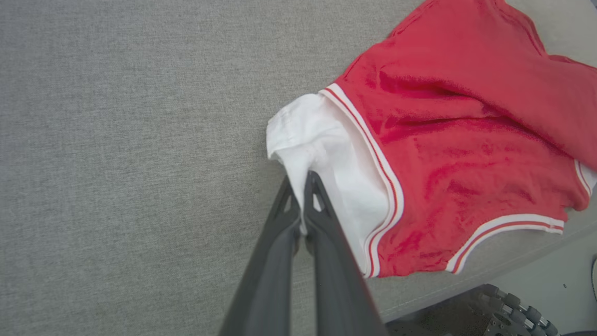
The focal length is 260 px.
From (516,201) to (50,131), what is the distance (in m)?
0.382

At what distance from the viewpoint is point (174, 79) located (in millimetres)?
181

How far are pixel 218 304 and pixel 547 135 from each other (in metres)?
0.347

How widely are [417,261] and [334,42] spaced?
19.8 centimetres

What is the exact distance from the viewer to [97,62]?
17.0cm

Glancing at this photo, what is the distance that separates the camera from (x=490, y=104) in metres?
0.243

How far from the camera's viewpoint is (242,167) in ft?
0.597

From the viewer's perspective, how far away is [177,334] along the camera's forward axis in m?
0.159

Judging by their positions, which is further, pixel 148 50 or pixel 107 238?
pixel 148 50

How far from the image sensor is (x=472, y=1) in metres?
0.281

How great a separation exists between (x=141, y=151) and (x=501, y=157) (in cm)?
31.0

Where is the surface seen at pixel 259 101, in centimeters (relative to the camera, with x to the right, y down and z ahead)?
(-3.0, -5.2, 19.4)

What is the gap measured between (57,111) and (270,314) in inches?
7.75

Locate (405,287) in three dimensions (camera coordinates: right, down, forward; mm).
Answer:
(87, 97, 207)

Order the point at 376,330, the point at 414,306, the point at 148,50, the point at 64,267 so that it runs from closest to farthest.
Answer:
the point at 376,330 → the point at 64,267 → the point at 148,50 → the point at 414,306

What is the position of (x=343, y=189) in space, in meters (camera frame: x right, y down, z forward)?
(0.027, 0.013, 0.156)

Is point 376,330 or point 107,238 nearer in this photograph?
point 376,330

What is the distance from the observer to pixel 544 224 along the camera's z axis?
0.241m

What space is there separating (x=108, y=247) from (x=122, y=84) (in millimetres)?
110

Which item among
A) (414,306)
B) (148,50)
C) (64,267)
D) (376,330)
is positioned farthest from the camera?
(414,306)

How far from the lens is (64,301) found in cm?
14.3

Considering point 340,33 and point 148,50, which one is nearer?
point 148,50

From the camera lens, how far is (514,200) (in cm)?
24.0
